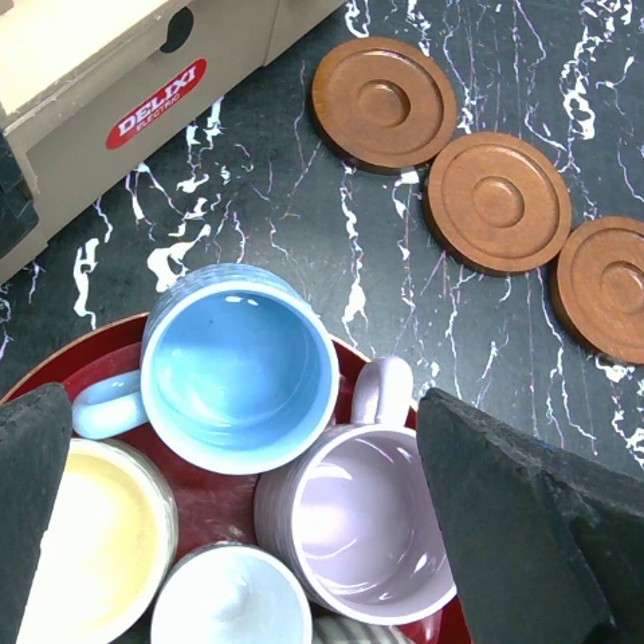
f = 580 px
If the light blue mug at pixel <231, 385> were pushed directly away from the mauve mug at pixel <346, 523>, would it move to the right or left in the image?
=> left
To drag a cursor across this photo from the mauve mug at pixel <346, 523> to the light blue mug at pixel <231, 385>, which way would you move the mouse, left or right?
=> left
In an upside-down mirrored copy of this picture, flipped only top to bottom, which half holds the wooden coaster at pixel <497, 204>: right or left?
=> right
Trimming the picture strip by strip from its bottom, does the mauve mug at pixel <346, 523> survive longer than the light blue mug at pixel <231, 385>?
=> no
